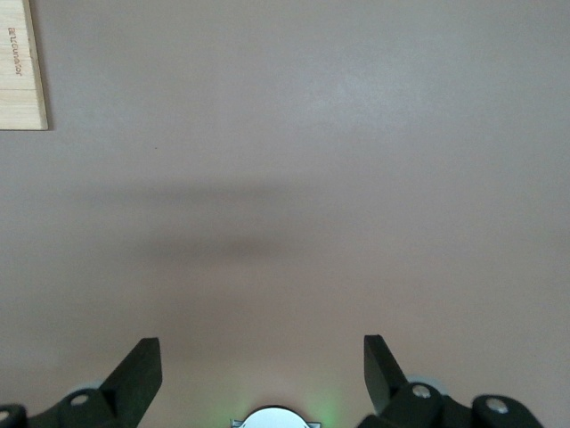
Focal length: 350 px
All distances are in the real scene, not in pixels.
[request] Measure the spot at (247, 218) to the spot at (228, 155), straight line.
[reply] About 0.112 metres
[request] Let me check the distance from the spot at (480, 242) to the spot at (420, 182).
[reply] About 0.153 metres
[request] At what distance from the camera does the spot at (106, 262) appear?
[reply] About 0.638 metres
